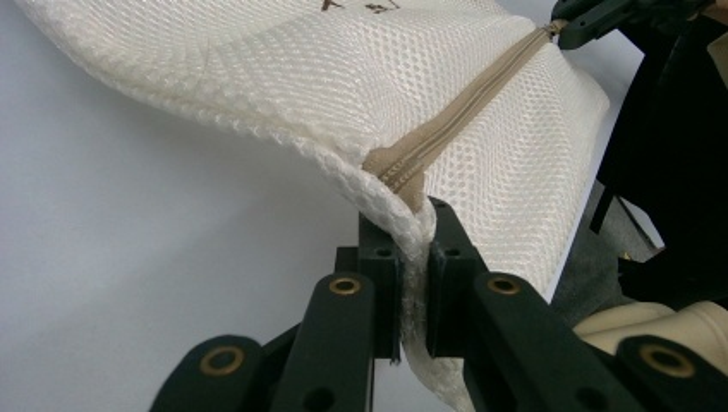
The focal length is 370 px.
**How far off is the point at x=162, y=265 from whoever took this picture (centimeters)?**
11.5 cm

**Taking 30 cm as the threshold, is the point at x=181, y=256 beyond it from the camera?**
no

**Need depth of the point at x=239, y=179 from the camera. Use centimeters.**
14.1 cm

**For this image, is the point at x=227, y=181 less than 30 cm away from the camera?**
yes

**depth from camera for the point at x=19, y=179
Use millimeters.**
110 mm

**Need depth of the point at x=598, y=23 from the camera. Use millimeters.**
231 mm

